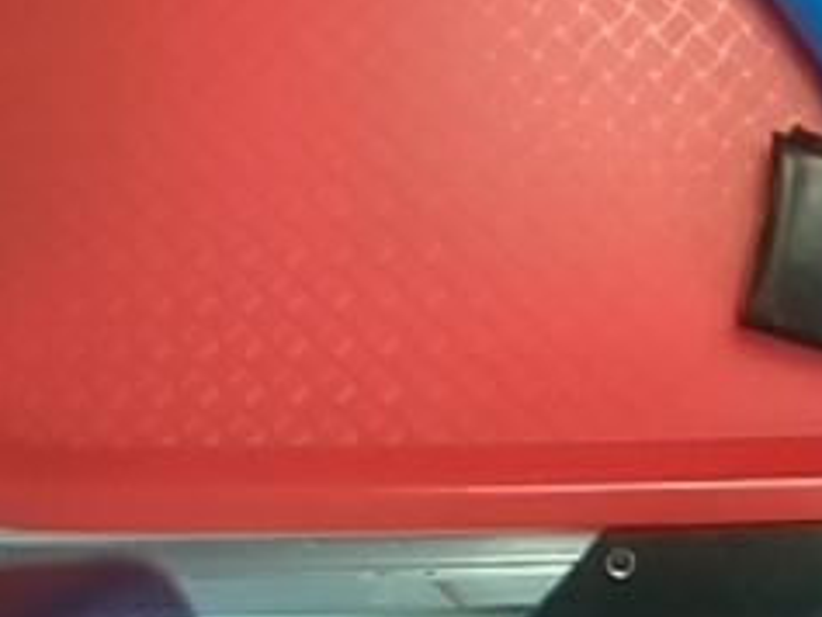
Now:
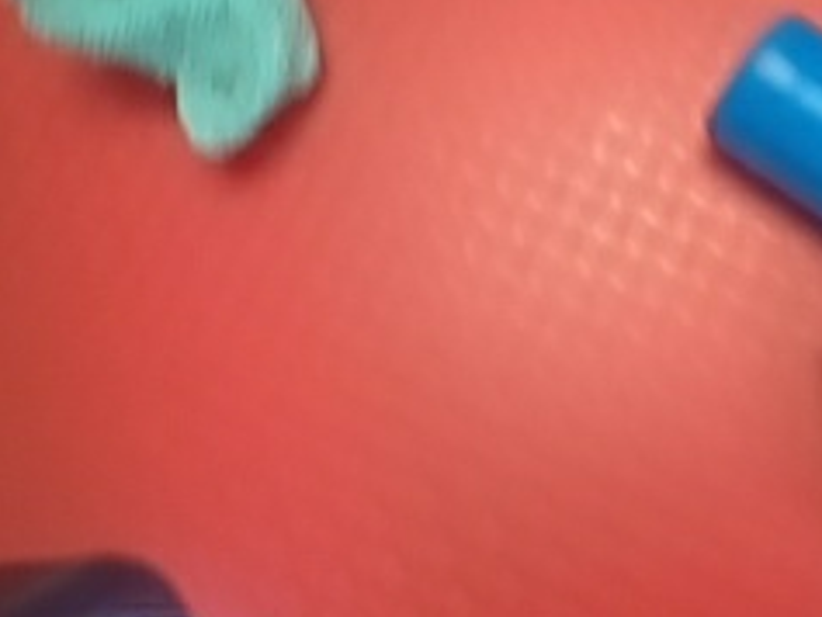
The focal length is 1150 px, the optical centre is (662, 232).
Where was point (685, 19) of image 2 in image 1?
out of view
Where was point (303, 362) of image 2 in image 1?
[321, 13]
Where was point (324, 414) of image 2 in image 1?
[325, 61]
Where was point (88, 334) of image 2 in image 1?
out of view
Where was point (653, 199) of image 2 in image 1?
out of view
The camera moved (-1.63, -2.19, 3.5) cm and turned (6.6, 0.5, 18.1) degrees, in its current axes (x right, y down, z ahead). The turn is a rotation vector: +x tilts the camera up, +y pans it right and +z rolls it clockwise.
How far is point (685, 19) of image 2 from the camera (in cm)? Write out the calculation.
In image 1: out of view, so can't triangulate
Estimated depth: about 26.9 cm
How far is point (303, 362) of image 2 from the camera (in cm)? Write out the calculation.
In image 1: (321, 13)
Lens distortion: small
Corrected for the turn = (321, 13) rotated by (-6.6, -0.5, -18.1) degrees = (283, 262)
Disparity in y = 262 - 362 = -100 px
Pixels from centre = 262 - 232 = 30 px
Depth = (focal length * move down - pixels from centre * move ahead) / disparity = (1150 * (-2.19) - 30 * 3.5) / (-100) = (-2518.5 - 105) / (-100) = -2623.5 / (-100) = 26.2 cm
